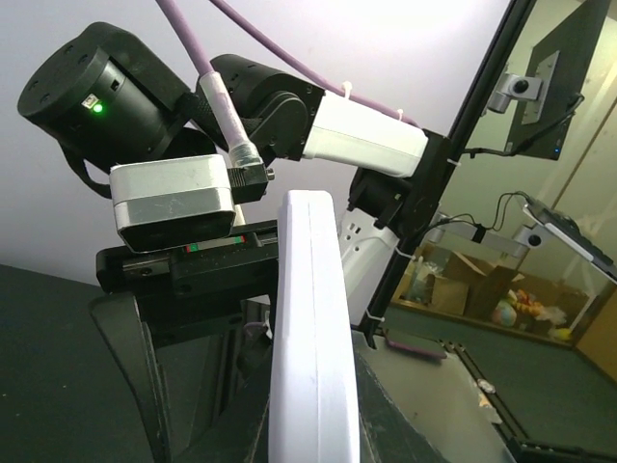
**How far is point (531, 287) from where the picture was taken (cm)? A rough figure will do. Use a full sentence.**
The depth of point (531, 287) is 316 cm.

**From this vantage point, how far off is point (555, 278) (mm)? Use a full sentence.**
The camera is separated from point (555, 278) by 3135 mm.

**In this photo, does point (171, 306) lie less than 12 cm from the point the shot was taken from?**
no

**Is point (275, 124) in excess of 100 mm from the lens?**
yes

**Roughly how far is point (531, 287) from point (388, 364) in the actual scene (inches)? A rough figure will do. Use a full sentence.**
The direct distance between point (531, 287) and point (388, 364) works out to 116 in.

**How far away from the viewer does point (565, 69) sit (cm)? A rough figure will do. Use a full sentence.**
Relative to the camera, point (565, 69) sits at a depth of 56 cm.

